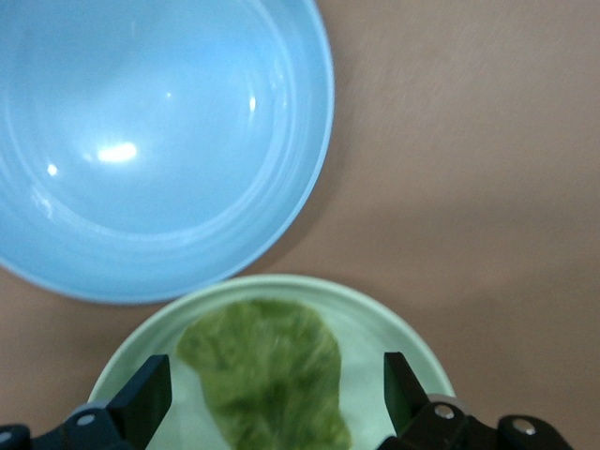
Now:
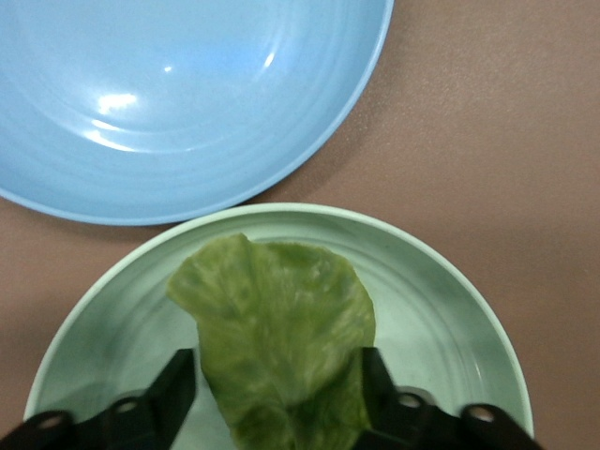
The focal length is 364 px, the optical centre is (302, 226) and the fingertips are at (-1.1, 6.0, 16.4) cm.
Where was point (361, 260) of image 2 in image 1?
[327, 308]
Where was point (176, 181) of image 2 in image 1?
[178, 259]
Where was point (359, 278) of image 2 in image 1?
[325, 323]
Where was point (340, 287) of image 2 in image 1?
[310, 332]
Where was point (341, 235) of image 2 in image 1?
[310, 293]
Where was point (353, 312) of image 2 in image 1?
[321, 351]
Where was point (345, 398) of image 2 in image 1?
[319, 418]
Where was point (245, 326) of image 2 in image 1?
[235, 373]
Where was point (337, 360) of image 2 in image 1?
[311, 388]
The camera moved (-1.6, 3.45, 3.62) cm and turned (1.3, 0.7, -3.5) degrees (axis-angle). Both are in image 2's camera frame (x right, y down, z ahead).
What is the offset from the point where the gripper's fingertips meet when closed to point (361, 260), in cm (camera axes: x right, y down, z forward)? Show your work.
Same point in image 1: (327, 308)
Lens distortion: small
With the camera's turn undone = (327, 308) rotated by (-1.3, -0.7, 3.5) degrees = (317, 318)
Parallax in y = 318 - 260 = 58 px
Pixels from centre = 318 - 226 = 92 px
Depth = (focal length × move down - pixels from centre × move ahead) / parallax = (364 × 3.45 - 92 × 3.62) / 58 = (1255.8 - 333.04) / 58 = 922.76 / 58 = 15.9 cm
Right of the camera = (x - centre x) × depth / focal length = (361 - 302) × 15.9 / 364 = 2.6 cm
Down from the camera = (y - centre y) × depth / focal length = (260 - 226) × 15.9 / 364 = 1.5 cm
From the fingertips = (right, down, depth) - fingertips = (2.6, 1.5, 15.9) - (-1.1, 6.0, 16.4) = (3.7, -4.5, -0.5) cm
Between the fingers? no
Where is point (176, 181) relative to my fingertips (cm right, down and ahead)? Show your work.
Same point in image 1: (178, 259)
Lens distortion: small
With the camera's turn undone = (178, 259) rotated by (-1.3, -0.7, 3.5) degrees = (171, 260)
Parallax in y = 260 - 181 = 79 px
Pixels from centre = 260 - 226 = 34 px
Depth = (focal length × move down - pixels from centre × move ahead) / parallax = (364 × 3.45 - 34 × 3.62) / 79 = (1255.8 - 123.08) / 79 = 1132.72 / 79 = 14.3 cm
Right of the camera = (x - centre x) × depth / focal length = (176 - 302) × 14.3 / 364 = -5.0 cm
Down from the camera = (y - centre y) × depth / focal length = (181 - 226) × 14.3 / 364 = -1.8 cm
From the fingertips = (right, down, depth) - fingertips = (-5.0, -1.8, 14.3) - (-1.1, 6.0, 16.4) = (-3.9, -7.8, -2.1) cm
Between the fingers? no
